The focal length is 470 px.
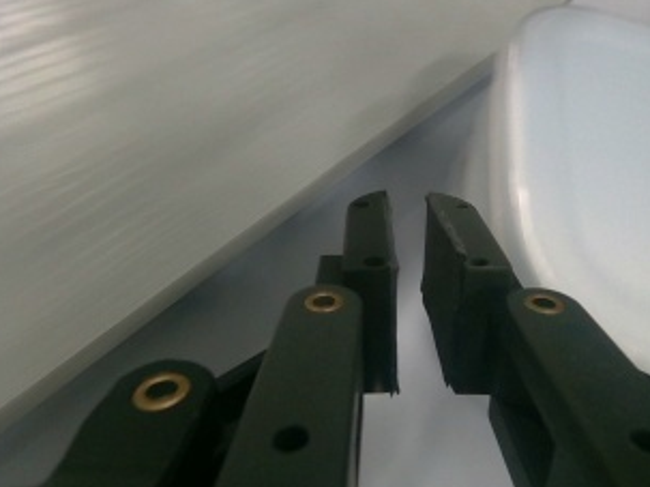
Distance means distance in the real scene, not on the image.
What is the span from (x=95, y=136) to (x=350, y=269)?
10.5cm

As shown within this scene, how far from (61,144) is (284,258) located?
0.241 feet

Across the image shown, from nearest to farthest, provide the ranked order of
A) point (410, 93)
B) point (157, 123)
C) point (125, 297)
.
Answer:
point (125, 297) → point (157, 123) → point (410, 93)

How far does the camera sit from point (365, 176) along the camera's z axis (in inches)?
6.81

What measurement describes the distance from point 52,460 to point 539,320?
11.6 centimetres

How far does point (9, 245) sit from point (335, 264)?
90 mm

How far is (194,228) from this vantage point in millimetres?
136

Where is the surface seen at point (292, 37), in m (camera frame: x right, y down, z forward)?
(-0.012, -0.081, 0.185)

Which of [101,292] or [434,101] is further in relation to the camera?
[434,101]

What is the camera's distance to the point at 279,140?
15.7 centimetres

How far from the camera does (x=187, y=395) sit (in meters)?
0.063

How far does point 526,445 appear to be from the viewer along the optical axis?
2.73 inches

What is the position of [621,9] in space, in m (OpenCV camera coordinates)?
(0.179, -0.142, 0.262)

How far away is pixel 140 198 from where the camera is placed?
140 mm

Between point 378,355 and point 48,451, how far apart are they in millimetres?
89

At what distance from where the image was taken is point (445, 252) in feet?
0.307

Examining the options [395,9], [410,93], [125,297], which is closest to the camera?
[125,297]

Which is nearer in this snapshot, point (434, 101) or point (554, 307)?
point (554, 307)

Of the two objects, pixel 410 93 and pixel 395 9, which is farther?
pixel 395 9

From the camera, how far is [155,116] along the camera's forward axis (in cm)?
15.6

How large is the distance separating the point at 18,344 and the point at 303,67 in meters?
0.125

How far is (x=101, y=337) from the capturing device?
0.394 feet

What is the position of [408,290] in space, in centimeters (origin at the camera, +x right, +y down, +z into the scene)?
(2.7, 1.5, 14.8)
